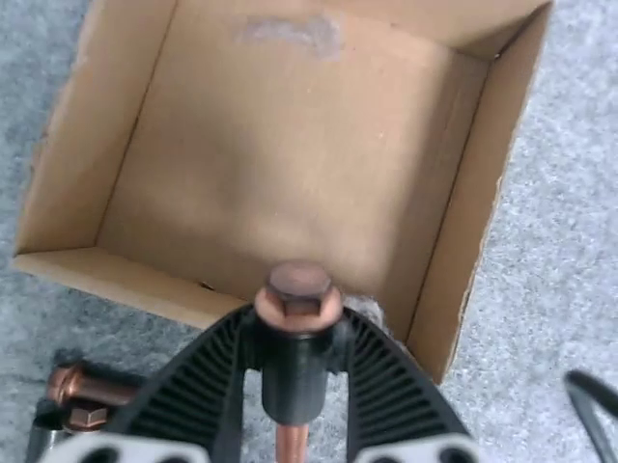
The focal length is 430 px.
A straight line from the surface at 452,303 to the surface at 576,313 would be 79mm long.
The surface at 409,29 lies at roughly 199mm from the camera.
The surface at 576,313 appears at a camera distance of 199mm.
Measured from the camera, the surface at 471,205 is 175mm away.
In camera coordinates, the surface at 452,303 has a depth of 162mm.
